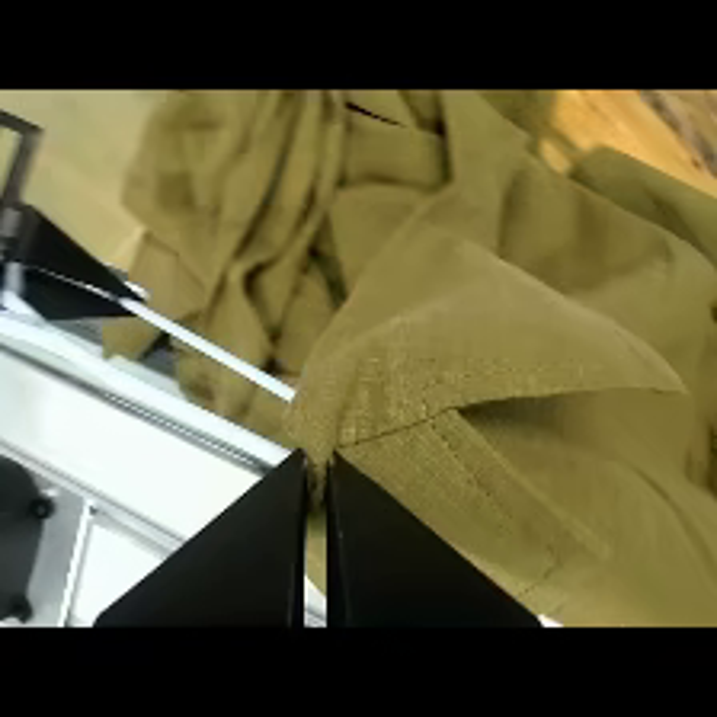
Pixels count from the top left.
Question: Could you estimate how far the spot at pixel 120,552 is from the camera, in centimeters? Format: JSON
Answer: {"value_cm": 62.6}

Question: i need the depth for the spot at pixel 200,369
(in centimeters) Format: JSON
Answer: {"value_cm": 53.0}

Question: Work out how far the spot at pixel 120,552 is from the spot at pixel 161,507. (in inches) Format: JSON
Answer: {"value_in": 2.4}

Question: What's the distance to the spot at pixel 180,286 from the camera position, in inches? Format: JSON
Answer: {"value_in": 20.3}

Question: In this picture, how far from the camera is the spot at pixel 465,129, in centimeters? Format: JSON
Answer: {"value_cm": 42.8}

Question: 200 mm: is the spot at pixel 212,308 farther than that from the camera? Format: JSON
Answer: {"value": true}

